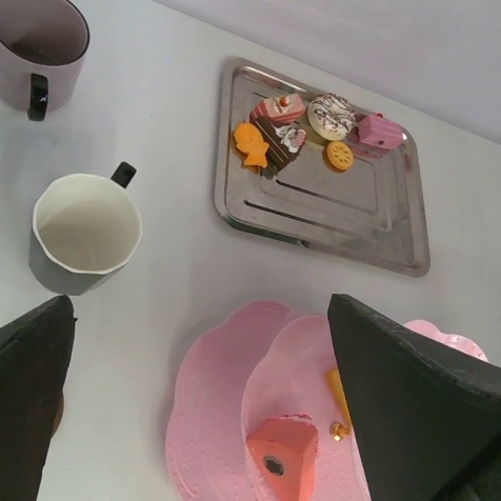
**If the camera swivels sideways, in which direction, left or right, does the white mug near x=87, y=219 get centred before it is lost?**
left

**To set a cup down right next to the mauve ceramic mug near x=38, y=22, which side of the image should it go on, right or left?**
left

